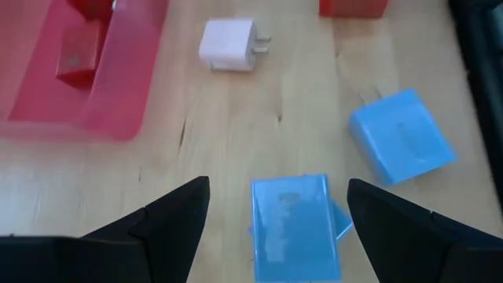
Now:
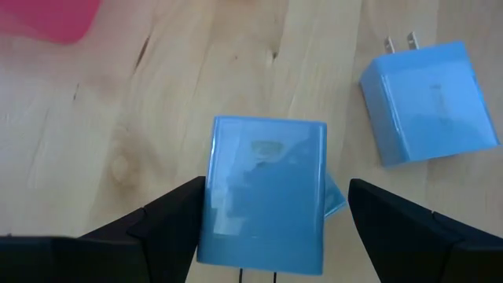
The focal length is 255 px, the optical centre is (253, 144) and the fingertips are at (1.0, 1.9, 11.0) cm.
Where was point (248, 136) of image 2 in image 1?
[274, 190]
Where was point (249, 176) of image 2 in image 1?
[280, 220]
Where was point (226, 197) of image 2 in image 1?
[268, 236]
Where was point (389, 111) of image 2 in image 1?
[371, 148]
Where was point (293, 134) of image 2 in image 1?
[305, 186]
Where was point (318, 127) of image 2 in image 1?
[321, 178]
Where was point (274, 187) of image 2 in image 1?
[298, 223]
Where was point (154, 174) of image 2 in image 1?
[209, 227]
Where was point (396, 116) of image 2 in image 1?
[376, 152]
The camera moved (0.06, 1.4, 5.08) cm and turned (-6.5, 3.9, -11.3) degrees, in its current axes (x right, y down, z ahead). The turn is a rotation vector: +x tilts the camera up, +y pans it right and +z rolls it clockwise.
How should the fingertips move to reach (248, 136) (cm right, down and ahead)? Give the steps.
Match in image 1: (274, 190)
Lens distortion: small
Without the rotation = (274, 190) rotated by (6.5, -3.9, 11.3) degrees = (250, 162)
Parallax in y = 162 - 136 = 26 px
Pixels from centre = 162 - 144 = 18 px
Depth = (focal length · move down - pixels from centre · move ahead) / parallax = (255 · 1.4 - 18 · 5.08) / 26 = (357 - 91.44) / 26 = 265.56 / 26 = 10.2 cm
Right of the camera = (x - centre x) · depth / focal length = (248 - 253) · 10.2 / 255 = -0.2 cm
Down from the camera = (y - centre y) · depth / focal length = (136 - 144) · 10.2 / 255 = -0.3 cm
From the fingertips = (right, down, depth) - fingertips = (-0.2, -0.3, 10.2) - (1.0, 1.9, 11.0) = (-1.2, -2.2, -0.8) cm
Between the fingers? no
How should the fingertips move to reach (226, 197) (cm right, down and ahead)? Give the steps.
Match in image 1: (268, 236)
Lens distortion: small
Without the rotation = (268, 236) rotated by (6.5, -3.9, 11.3) degrees = (236, 204)
Parallax in x = 236 - 226 = 10 px
Pixels from centre = 236 - 253 = -17 px
Depth = (focal length · move right - pixels from centre · move ahead) / parallax = (255 · 0.06 - (-17) · 5.08) / 10 = (15.3 - (-86.36)) / 10 = 101.66 / 10 = 10.2 cm
Right of the camera = (x - centre x) · depth / focal length = (226 - 253) · 10.2 / 255 = -1.1 cm
Down from the camera = (y - centre y) · depth / focal length = (197 - 144) · 10.2 / 255 = 2.1 cm
From the fingertips = (right, down, depth) - fingertips = (-1.1, 2.1, 10.2) - (1.0, 1.9, 11.0) = (-2.1, 0.2, -0.8) cm
Between the fingers? maybe
